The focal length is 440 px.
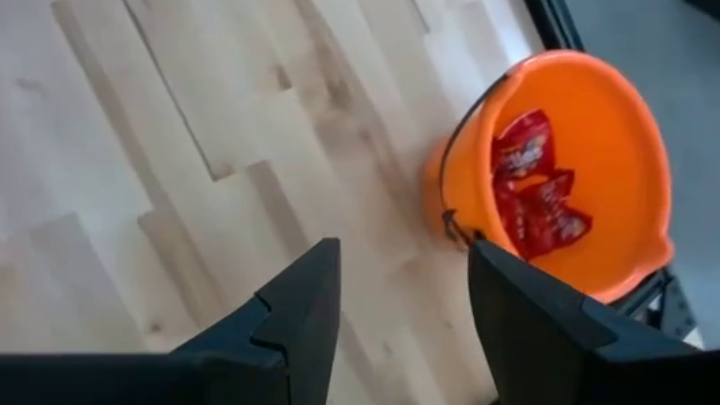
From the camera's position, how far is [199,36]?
33.2cm

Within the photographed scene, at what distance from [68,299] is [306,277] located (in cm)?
27.7

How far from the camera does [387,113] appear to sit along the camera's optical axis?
1.256ft

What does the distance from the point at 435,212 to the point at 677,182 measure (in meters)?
1.909

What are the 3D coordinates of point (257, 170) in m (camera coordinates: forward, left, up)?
(0.339, 0.078, 0.025)

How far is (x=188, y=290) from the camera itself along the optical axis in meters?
0.316

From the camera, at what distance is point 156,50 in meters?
0.321

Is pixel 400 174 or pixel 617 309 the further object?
pixel 617 309

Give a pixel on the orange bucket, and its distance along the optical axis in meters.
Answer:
(560, 171), 0.369 meters

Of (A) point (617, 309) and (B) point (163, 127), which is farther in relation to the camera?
(A) point (617, 309)

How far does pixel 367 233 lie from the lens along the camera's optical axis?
36.8cm

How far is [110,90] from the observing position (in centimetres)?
30.8

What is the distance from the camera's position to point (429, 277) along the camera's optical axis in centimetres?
38.5

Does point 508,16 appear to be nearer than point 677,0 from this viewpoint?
Yes

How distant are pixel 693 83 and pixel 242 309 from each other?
7.888ft

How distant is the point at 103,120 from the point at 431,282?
0.917 ft

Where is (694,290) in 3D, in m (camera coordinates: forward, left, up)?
(1.783, -1.388, -0.363)

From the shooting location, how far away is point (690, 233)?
5.888 feet
